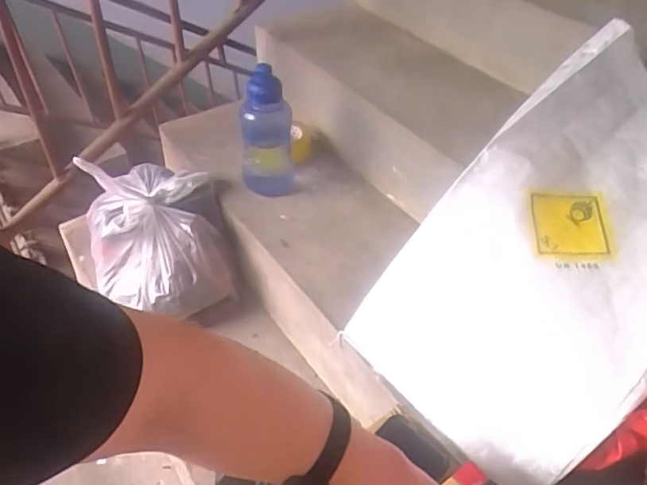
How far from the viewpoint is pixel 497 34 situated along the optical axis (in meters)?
1.078

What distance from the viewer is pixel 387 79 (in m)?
1.172

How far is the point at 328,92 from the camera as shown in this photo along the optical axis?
114.2cm

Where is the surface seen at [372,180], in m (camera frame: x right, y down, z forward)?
(0.106, -0.134, 1.178)

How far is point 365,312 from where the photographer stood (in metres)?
0.864

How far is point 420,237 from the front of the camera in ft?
2.743

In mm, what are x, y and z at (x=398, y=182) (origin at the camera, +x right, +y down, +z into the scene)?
(157, -125, 1131)

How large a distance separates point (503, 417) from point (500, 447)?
0.039 m

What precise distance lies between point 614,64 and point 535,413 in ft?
1.779

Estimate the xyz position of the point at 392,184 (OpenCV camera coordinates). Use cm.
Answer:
(14.5, -12.3, 114.0)

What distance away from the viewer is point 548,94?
851mm

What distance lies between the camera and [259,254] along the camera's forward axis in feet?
3.598

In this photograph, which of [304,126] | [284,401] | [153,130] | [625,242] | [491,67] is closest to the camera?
[284,401]

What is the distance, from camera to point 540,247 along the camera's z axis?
2.471 ft

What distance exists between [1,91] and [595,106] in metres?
2.288

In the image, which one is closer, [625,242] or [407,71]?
[625,242]

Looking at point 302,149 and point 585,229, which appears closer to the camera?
point 585,229

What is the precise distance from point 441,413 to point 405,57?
2.537 feet

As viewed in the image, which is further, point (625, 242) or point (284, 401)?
point (625, 242)

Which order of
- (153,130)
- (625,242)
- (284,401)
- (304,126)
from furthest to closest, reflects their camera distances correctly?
1. (153,130)
2. (304,126)
3. (625,242)
4. (284,401)

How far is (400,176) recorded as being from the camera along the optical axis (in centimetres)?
112.1

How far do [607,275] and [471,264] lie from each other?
0.575 ft

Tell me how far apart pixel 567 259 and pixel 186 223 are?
687mm
